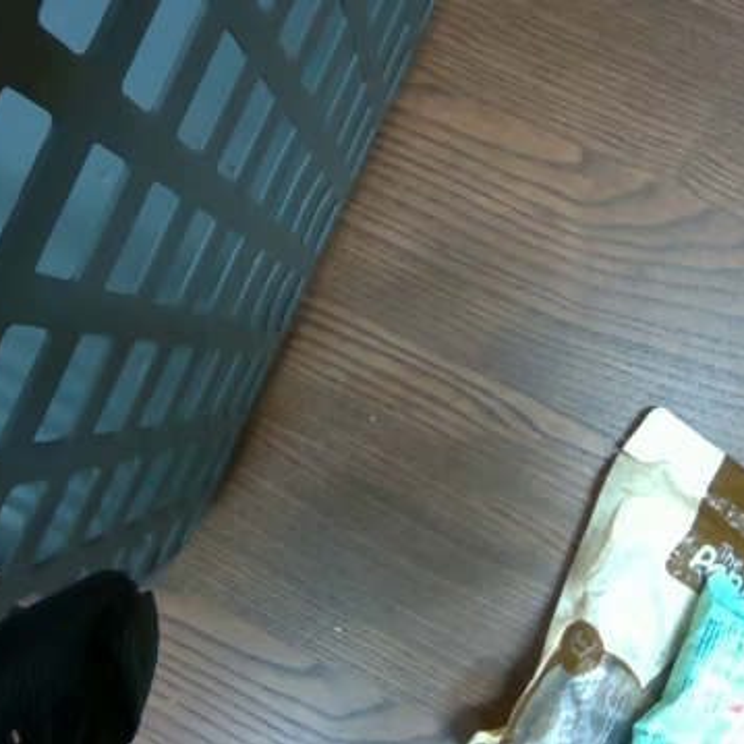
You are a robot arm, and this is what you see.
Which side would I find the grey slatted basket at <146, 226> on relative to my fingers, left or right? Left.
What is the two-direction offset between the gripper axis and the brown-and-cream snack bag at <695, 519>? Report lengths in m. Right: 0.104 m and down: 0.123 m.
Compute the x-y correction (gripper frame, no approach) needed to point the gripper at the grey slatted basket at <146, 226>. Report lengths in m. Left: 0.075 m and up: 0.034 m.
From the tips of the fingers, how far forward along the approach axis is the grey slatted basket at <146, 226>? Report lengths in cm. 8.5 cm.
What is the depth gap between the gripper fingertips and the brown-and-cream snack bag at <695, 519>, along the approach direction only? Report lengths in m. 0.178 m.
